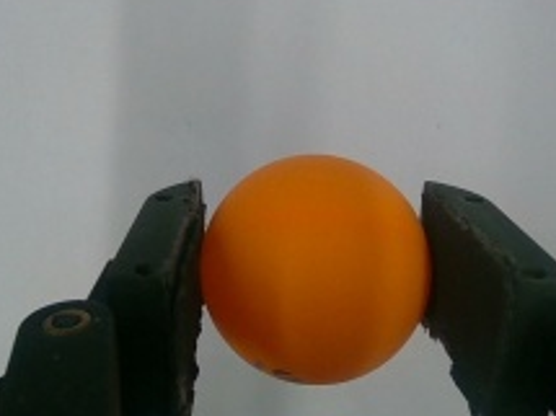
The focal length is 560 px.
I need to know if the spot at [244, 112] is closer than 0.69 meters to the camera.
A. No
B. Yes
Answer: B
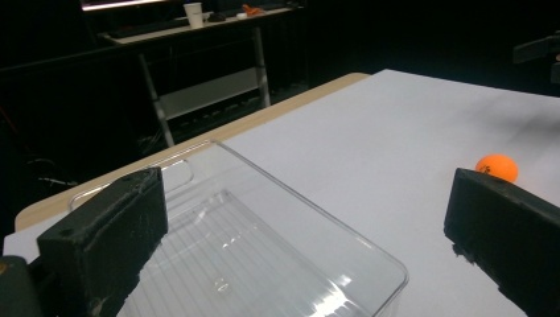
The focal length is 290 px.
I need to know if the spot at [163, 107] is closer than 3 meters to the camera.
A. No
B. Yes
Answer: B
